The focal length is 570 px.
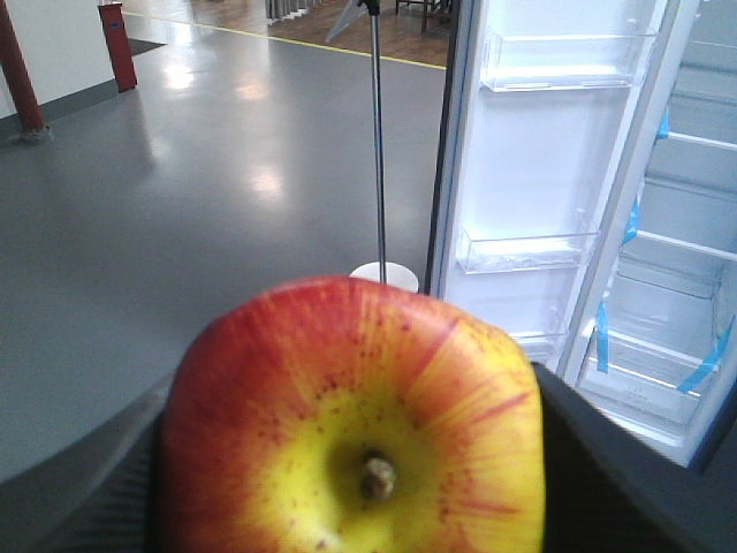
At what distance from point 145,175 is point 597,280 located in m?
2.404

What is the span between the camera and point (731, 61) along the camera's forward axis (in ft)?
4.647

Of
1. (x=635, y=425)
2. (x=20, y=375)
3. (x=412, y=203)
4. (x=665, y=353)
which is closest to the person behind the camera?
(x=665, y=353)

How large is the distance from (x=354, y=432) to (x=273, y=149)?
3289 mm

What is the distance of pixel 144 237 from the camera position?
2.517 metres

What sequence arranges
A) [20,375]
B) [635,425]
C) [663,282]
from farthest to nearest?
[20,375], [663,282], [635,425]

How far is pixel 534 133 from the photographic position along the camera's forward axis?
107.5 centimetres

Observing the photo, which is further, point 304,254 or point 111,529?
point 304,254

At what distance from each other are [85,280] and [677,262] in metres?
2.119

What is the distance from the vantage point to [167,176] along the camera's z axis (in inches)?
117.57

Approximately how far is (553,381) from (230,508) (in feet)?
0.196

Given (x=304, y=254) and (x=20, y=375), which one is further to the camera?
(x=304, y=254)

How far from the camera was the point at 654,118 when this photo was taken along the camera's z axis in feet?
3.625

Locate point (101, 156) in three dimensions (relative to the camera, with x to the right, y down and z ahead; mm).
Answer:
(-1460, -563, 3163)

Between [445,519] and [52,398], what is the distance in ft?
6.563

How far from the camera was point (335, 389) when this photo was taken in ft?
0.295

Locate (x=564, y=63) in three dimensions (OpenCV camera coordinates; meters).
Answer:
(0.348, -0.341, 1.003)

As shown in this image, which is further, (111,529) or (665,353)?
(665,353)

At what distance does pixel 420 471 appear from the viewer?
0.292 feet

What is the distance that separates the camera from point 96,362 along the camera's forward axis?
190.5 centimetres

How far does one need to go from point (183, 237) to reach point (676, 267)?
191.9cm

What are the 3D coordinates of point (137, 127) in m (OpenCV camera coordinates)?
(-1.395, -0.798, 3.490)

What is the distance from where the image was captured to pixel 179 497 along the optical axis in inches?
3.53
